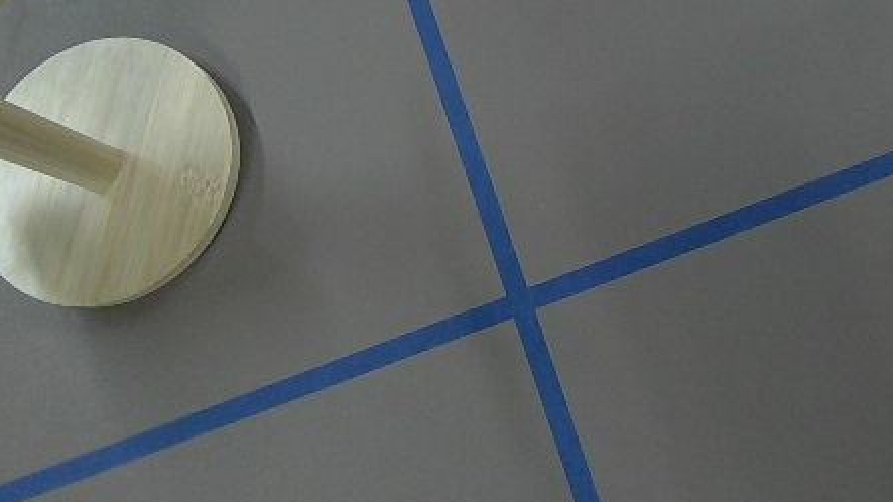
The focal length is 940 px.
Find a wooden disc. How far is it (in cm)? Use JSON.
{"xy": [69, 244], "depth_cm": 42.6}
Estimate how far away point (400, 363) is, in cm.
41.1
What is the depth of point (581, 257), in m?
0.417
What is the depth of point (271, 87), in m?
0.451
